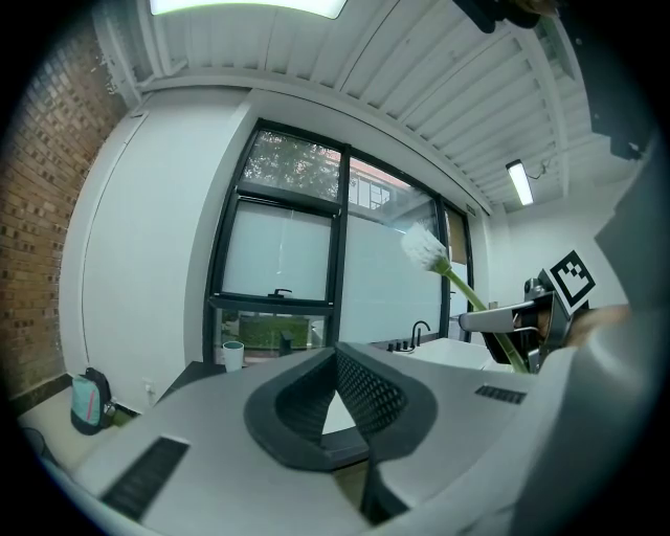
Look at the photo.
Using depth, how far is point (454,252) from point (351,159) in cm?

Somewhere around 231 centimeters.

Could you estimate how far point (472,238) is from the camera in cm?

About 260 centimeters.

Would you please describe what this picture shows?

A fisheye view from a gripper shows a white-walled room with a large black-framed window, a brick wall, a backpack on the floor, and a green-handled brush with white bristles near a black-and-white square marker.

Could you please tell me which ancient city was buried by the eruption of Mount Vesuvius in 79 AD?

The Roman city of Pompeii was buried by that eruption, along with nearby Herculaneum.

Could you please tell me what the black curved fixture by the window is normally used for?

Dispensing water at a sink

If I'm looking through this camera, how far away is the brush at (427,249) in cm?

It's about 21 centimeters away.

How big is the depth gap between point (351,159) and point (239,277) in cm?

56 centimeters.

